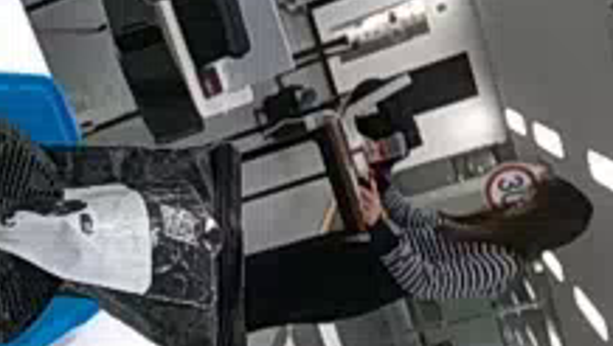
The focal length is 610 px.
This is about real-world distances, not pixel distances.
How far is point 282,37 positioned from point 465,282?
931mm

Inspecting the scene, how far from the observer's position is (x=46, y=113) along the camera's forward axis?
0.612 metres

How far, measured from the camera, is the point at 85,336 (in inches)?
25.85

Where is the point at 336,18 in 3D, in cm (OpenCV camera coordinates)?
(32.0, -178.5, 734.1)

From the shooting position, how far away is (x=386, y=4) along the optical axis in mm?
7241

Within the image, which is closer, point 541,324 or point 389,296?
point 389,296

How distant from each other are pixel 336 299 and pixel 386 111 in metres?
0.816

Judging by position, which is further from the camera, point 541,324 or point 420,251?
point 541,324

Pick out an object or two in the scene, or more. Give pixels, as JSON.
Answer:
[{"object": "packet", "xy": [181, 254]}]

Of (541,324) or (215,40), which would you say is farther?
(541,324)

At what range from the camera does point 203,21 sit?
150.0 centimetres

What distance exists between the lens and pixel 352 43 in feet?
24.010

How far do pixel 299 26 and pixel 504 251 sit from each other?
589.3 cm

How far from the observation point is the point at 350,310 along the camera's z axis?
1989mm

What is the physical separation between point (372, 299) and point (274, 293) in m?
0.318

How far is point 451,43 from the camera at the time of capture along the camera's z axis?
7.167 metres

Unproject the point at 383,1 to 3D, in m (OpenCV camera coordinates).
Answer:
(0.855, -1.936, 7.239)

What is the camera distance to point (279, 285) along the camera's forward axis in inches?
77.92
